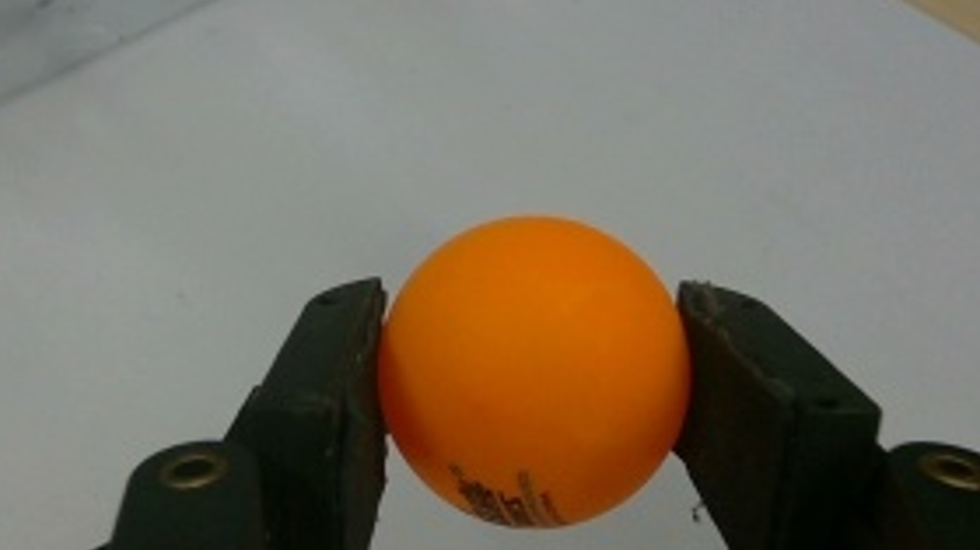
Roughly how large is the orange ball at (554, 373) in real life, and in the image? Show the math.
Real span: about 3.3 cm
Edges: (379, 373), (687, 373)
Span in the image = 687 - 379 = 308 px
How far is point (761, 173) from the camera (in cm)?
26.1
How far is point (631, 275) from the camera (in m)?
0.078
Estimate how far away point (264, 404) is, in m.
0.069
